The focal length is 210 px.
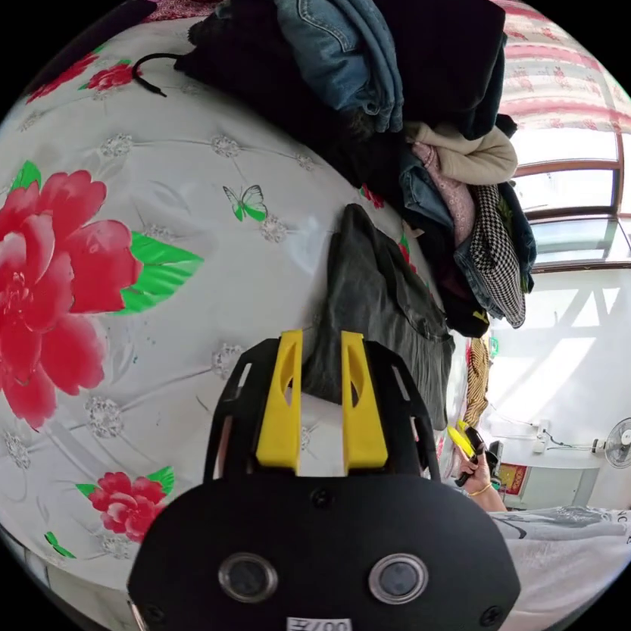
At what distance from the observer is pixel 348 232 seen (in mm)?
298

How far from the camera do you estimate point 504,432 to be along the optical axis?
1.38m

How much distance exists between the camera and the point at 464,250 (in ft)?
1.49

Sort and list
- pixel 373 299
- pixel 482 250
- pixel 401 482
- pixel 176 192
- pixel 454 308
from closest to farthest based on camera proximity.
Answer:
1. pixel 401 482
2. pixel 176 192
3. pixel 373 299
4. pixel 482 250
5. pixel 454 308

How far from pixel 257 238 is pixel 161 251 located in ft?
0.33

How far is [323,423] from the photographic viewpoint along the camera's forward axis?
25.4 centimetres

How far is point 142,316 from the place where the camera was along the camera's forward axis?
5.64 inches

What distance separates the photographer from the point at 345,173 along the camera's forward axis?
336 millimetres

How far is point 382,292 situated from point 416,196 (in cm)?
21.3

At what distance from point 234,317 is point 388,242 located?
0.32m

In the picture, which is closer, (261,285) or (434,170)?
(261,285)

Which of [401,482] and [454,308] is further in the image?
[454,308]

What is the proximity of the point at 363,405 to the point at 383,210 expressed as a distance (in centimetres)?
45.9

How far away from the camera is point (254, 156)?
225 millimetres

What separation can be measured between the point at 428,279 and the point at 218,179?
56.6cm

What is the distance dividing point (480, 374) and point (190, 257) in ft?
4.54

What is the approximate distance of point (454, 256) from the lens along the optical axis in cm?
48.5

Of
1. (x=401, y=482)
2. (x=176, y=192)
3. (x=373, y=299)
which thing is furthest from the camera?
(x=373, y=299)

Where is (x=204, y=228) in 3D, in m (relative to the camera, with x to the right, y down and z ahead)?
(-0.108, -0.085, 0.184)

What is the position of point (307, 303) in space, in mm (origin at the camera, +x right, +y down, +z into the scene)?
(-9, -15, 262)

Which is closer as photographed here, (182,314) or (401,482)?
(401,482)

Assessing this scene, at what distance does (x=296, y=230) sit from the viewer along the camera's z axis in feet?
0.85

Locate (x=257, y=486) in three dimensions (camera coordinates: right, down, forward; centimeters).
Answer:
(-1.6, 4.6, 4.5)
